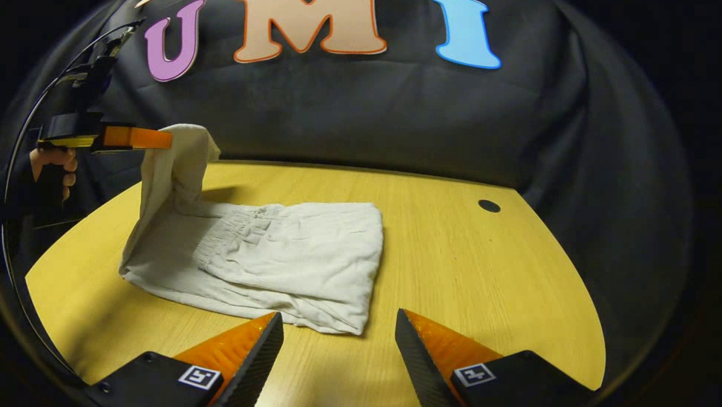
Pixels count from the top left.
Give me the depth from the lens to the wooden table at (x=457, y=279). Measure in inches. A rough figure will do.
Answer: approximately 11 in
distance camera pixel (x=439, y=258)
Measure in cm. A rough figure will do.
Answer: approximately 33 cm
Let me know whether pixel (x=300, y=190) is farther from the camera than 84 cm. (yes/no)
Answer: no
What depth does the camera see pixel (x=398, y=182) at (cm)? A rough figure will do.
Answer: approximately 58 cm
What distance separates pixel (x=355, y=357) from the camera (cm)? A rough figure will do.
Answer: approximately 18 cm
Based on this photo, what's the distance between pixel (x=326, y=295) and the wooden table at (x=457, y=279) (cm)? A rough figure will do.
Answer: approximately 18 cm
